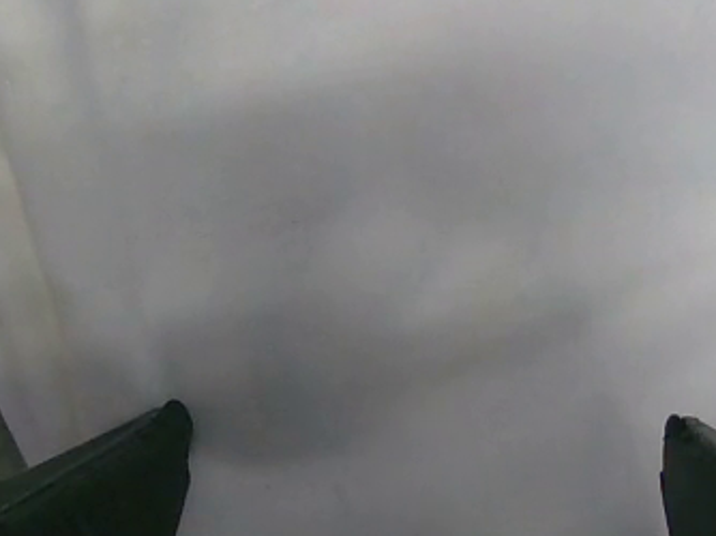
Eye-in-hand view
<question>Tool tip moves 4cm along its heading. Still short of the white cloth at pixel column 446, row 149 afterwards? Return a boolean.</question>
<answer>true</answer>
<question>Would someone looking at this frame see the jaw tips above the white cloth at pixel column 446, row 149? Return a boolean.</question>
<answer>false</answer>
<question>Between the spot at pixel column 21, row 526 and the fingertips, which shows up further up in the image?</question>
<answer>the fingertips</answer>
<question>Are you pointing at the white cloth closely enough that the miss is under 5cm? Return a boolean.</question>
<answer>true</answer>
